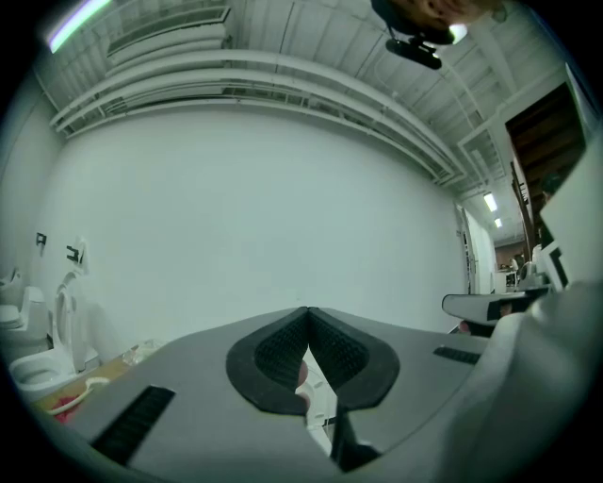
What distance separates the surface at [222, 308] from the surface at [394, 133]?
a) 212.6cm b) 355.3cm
a) 212.6cm
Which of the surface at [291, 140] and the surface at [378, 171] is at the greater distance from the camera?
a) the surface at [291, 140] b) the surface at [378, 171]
b) the surface at [378, 171]
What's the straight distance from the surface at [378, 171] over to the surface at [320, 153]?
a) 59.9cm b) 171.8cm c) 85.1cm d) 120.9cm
a) 59.9cm
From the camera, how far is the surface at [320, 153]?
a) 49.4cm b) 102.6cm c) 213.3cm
b) 102.6cm
